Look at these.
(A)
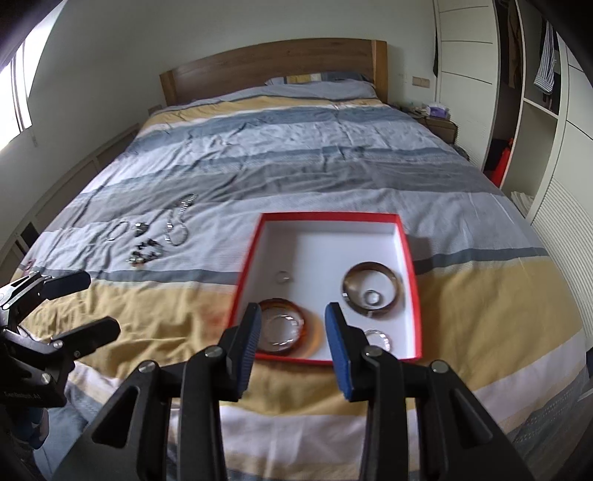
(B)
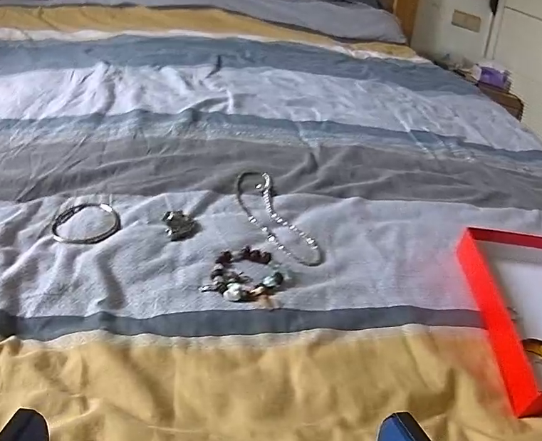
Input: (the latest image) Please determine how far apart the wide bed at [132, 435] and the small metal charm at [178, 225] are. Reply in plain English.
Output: Roughly 235 mm in a straight line.
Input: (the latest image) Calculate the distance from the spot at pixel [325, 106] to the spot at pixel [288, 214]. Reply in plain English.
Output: approx 412 mm
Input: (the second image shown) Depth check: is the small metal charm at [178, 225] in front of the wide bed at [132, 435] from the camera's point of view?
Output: no
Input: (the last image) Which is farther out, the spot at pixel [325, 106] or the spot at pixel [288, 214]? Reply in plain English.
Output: The spot at pixel [325, 106] is more distant.
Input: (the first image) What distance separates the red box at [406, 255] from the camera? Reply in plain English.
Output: 263 mm from the camera.
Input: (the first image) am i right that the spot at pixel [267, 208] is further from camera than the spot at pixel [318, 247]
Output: yes
